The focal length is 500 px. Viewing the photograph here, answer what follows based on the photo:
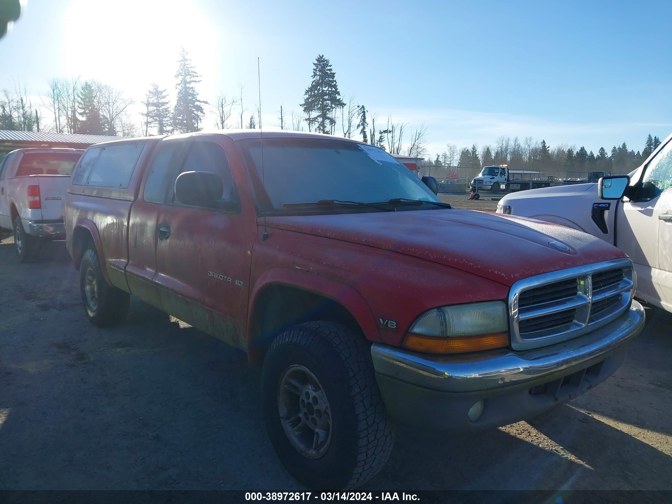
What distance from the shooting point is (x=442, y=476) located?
9.17ft

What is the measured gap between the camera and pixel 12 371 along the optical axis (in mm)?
4184

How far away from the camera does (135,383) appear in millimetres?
3943

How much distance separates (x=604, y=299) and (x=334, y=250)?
1459 millimetres

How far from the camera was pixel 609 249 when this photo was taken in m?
2.86

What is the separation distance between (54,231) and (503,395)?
8.30 meters

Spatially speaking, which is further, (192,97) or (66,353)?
(192,97)

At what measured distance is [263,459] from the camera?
2955 mm

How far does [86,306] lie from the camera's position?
17.9 feet

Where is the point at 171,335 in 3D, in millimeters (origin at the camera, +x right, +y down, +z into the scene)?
(-1684, 852, 5156)

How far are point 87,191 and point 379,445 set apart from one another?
454cm

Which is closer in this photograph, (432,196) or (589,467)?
(589,467)

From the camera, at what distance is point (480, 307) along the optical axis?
214cm

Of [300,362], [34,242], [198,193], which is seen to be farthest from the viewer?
[34,242]

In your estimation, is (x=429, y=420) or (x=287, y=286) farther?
(x=287, y=286)

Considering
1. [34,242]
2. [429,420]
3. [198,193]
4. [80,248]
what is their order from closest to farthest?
[429,420]
[198,193]
[80,248]
[34,242]

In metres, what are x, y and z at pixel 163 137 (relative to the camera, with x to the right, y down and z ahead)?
(-1.51, -1.00, 4.40)

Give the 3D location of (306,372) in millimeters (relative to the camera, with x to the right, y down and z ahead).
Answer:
(-155, 627, 2609)

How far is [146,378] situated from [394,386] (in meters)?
2.63

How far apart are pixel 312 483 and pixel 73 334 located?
365 centimetres

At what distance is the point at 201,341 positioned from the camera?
4.96 m

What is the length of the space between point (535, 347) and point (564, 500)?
3.02 feet

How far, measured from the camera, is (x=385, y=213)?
3211 mm
